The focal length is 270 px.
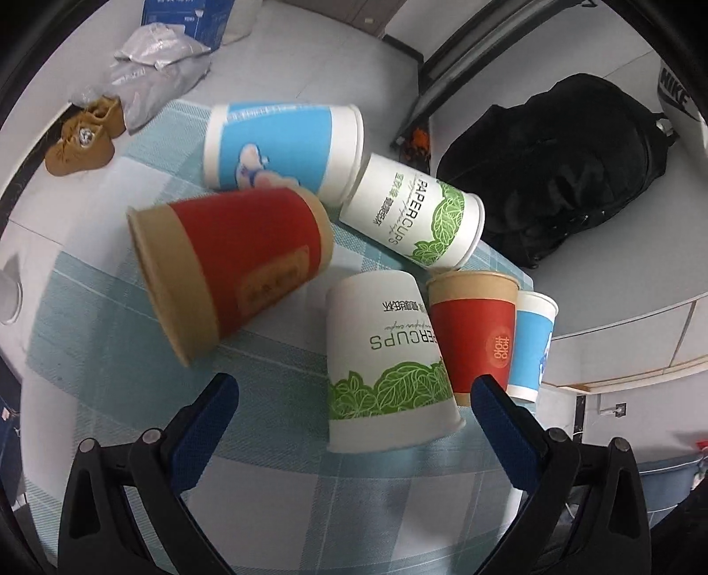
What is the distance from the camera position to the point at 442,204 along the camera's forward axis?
6.03 inches

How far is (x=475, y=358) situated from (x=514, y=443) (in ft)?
0.28

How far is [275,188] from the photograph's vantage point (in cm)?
11.9

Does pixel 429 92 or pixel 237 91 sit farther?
pixel 429 92

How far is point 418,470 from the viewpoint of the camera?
0.535 feet

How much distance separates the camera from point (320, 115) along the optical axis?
0.394 feet

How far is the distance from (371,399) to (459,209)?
124 mm

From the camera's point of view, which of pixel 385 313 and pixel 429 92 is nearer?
pixel 385 313

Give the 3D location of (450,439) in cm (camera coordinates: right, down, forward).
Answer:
(7.5, 10.7, 18.2)

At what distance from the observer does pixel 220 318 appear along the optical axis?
0.08 metres

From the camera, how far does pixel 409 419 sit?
99 mm

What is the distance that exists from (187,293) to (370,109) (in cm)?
119.3

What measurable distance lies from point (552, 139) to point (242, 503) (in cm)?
51.3

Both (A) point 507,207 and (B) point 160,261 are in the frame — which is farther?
(A) point 507,207

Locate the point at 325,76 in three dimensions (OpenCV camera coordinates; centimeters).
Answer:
(-12.1, -98.5, 88.8)

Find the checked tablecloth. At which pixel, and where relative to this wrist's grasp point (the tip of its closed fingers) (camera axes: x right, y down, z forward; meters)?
(274,495), offset (-0.043, 0.073, -0.012)

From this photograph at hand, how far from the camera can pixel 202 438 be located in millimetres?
72

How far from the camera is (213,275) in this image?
79 millimetres
